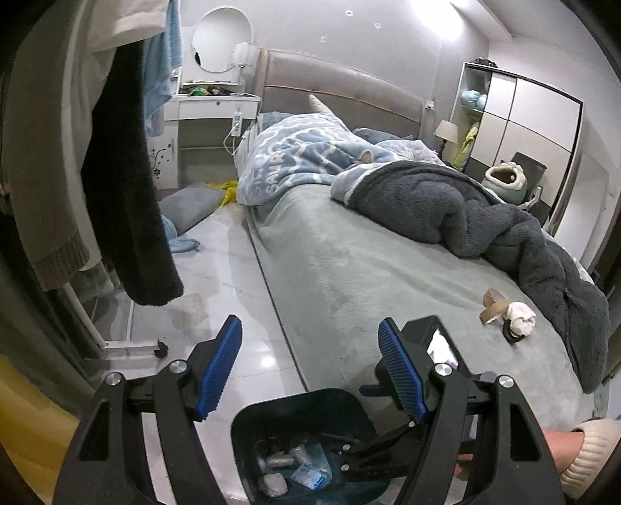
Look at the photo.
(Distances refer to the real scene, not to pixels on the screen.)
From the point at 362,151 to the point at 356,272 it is 17.3 in.
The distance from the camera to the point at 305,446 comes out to 17.9 in.
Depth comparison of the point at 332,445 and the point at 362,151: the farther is the point at 362,151.
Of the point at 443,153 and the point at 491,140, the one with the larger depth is the point at 443,153.
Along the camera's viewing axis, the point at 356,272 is 16.1 in out.
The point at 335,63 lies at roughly 54.7 in from the camera.
